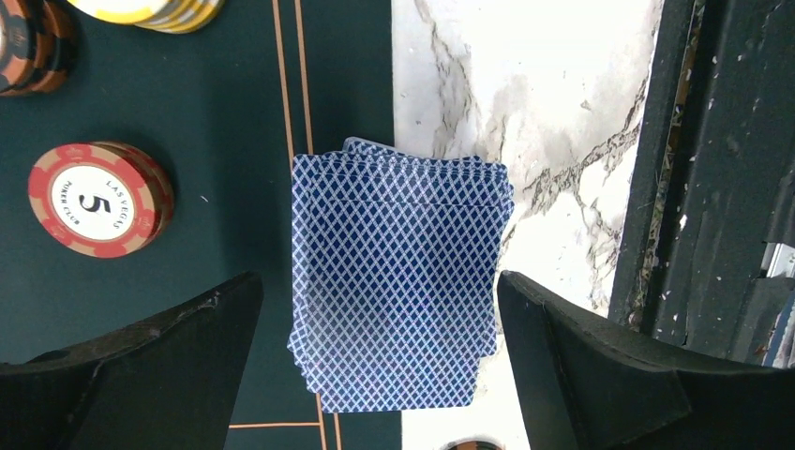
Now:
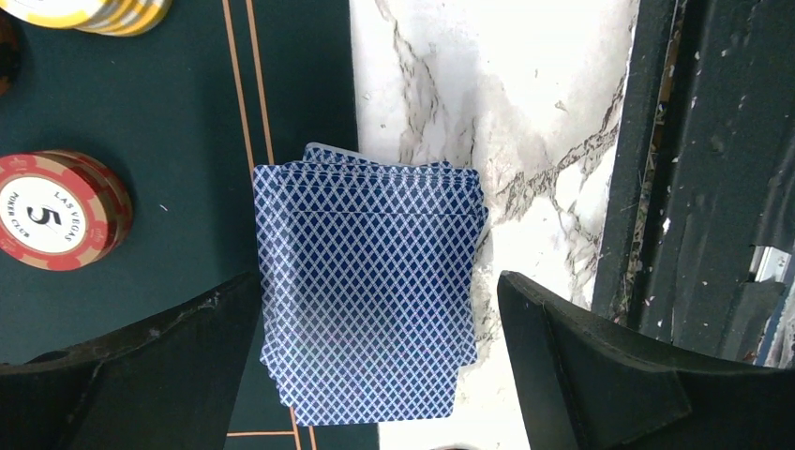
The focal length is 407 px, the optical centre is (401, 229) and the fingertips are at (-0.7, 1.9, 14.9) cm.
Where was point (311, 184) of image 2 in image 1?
[350, 173]
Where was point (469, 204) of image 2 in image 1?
[497, 197]
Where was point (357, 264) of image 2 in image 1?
[389, 252]
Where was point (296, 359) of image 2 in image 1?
[325, 345]
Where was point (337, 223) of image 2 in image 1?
[372, 212]
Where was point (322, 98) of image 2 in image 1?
[362, 95]
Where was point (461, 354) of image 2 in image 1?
[482, 344]
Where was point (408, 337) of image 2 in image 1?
[433, 326]
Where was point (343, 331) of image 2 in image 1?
[371, 318]
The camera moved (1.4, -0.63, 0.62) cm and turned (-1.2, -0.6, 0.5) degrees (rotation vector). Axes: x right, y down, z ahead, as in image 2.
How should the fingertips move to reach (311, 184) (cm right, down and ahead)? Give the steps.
Same point in image 1: (350, 173)
Lens distortion: small
With the camera's turn undone = (350, 173) rotated by (1.2, 0.6, -0.5) degrees = (354, 165)
Shift in x = 354 - 311 = 43 px
Pixels from centre = 354 - 401 = -47 px
Depth = (focal length * move right - pixels from centre * move ahead) / shift = (407 * 1.4 - (-47) * 0.62) / 43 = (569.8 - (-29.14)) / 43 = 598.94 / 43 = 13.9 cm
Right of the camera = (x - centre x) * depth / focal length = (311 - 401) * 13.9 / 407 = -3.1 cm
Down from the camera = (y - centre y) * depth / focal length = (184 - 229) * 13.9 / 407 = -1.5 cm
Offset = (right, down, depth) - fingertips = (-3.1, -1.5, 13.9) - (-0.7, 1.9, 14.9) = (-2.4, -3.4, -1.0) cm
Between the fingers? no
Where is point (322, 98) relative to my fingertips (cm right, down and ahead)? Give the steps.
Same point in image 1: (362, 95)
Lens distortion: small
With the camera's turn undone = (362, 95) rotated by (1.2, 0.6, -0.5) degrees = (365, 86)
Shift in x = 365 - 322 = 43 px
Pixels from centre = 365 - 401 = -36 px
Depth = (focal length * move right - pixels from centre * move ahead) / shift = (407 * 1.4 - (-36) * 0.62) / 43 = (569.8 - (-22.32)) / 43 = 592.12 / 43 = 13.8 cm
Right of the camera = (x - centre x) * depth / focal length = (322 - 401) * 13.8 / 407 = -2.7 cm
Down from the camera = (y - centre y) * depth / focal length = (98 - 229) * 13.8 / 407 = -4.4 cm
Offset = (right, down, depth) - fingertips = (-2.7, -4.4, 13.8) - (-0.7, 1.9, 14.9) = (-2.0, -6.3, -1.1) cm
Between the fingers? no
